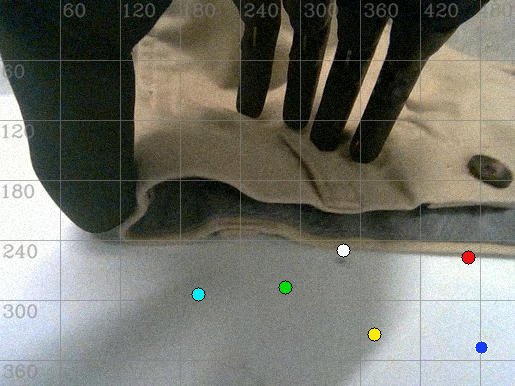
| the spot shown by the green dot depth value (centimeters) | 28 |
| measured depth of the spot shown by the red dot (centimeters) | 31 |
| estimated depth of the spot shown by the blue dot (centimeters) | 25 |
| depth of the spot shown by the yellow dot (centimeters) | 26 |
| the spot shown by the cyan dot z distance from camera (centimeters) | 28 |
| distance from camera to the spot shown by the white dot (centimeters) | 30 |
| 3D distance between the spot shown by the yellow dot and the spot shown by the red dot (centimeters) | 13 |
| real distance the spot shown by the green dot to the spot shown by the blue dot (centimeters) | 16 |
